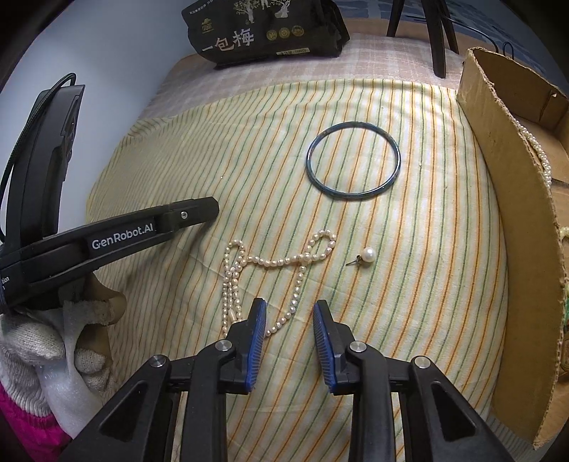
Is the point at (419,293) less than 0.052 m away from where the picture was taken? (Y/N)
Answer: N
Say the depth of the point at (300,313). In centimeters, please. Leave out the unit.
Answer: 12.7
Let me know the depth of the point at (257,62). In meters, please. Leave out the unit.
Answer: 0.233
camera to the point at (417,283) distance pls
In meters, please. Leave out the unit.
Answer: 0.107
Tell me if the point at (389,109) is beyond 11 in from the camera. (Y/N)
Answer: N
